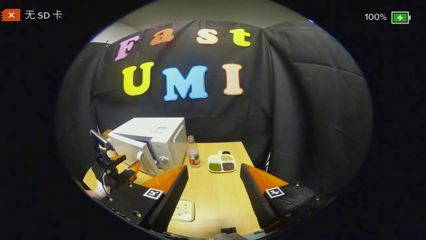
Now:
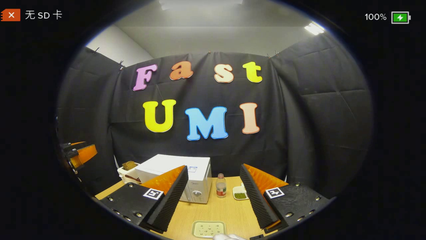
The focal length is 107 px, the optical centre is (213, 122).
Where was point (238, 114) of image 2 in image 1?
[220, 74]
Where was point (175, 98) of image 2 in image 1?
[154, 60]
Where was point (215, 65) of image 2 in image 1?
[199, 29]
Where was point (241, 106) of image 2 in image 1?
[223, 66]
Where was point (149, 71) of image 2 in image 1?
[132, 42]
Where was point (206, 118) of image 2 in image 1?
[184, 77]
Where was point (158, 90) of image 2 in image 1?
[138, 56]
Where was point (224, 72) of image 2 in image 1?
[207, 35]
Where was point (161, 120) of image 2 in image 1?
[138, 82]
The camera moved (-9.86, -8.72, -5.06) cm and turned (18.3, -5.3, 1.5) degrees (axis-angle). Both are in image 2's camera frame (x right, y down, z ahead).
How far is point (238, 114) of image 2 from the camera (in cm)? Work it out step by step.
Match in image 1: (220, 74)
Lens distortion: too large to triangulate
Depth ≈ 89.3 cm
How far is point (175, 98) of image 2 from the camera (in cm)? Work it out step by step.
Match in image 1: (154, 60)
Lens distortion: too large to triangulate
Depth ≈ 86.7 cm
